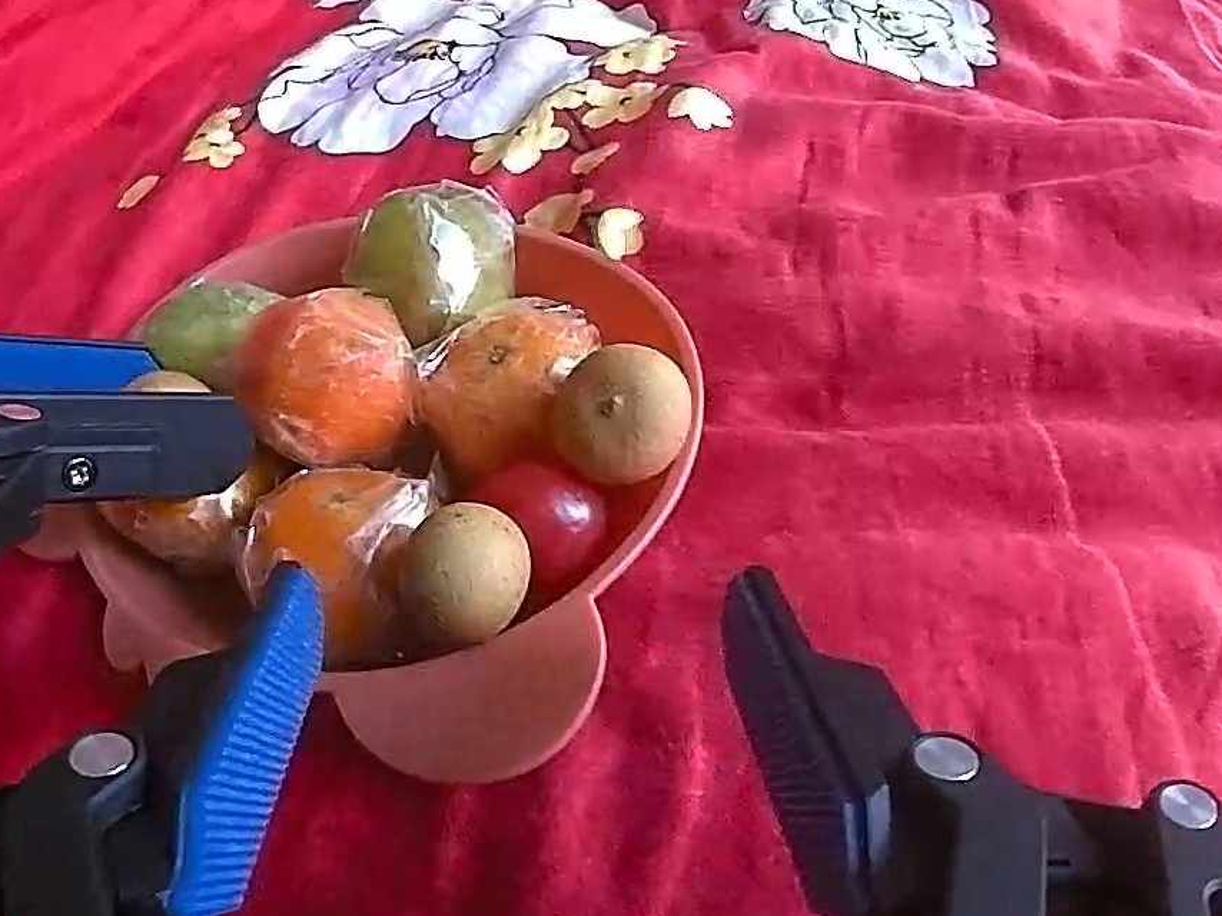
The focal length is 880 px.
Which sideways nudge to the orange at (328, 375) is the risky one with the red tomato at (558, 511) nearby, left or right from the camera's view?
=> right
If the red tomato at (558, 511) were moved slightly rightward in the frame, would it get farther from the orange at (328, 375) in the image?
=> yes
